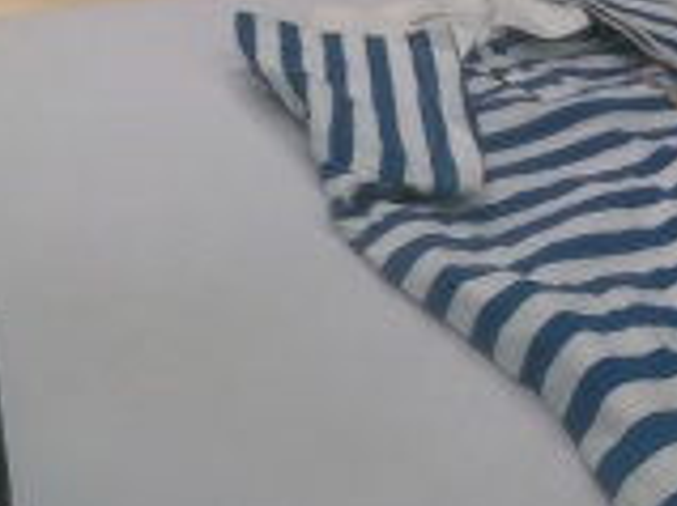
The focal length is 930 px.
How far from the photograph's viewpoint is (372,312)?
10.66 inches

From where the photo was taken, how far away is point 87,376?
0.24m

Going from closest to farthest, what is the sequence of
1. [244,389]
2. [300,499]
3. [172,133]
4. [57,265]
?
[300,499] < [244,389] < [57,265] < [172,133]

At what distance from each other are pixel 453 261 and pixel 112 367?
0.10 meters

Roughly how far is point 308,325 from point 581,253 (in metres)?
0.09

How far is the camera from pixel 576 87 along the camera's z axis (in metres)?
0.40

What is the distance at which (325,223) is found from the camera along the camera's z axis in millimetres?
308

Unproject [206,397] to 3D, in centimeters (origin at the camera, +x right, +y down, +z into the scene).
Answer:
(-3.4, 3.7, 23.7)

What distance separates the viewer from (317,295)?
27.5 centimetres

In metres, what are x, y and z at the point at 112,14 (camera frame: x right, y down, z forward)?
(-0.104, -0.109, 0.429)

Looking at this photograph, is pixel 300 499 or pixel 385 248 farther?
pixel 385 248

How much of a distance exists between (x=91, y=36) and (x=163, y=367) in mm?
218

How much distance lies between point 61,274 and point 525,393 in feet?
0.45

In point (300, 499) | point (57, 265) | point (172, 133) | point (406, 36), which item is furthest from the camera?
point (406, 36)

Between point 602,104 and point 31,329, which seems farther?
point 602,104

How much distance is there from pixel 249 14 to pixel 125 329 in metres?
0.18

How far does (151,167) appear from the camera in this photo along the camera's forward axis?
32.6cm

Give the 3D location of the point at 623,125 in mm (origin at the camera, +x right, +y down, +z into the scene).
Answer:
(115, -51, 377)

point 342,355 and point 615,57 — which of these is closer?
point 342,355

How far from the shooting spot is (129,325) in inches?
10.11

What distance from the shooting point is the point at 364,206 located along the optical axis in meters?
0.31

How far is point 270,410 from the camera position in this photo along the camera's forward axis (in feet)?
0.77

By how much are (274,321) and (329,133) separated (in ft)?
0.30
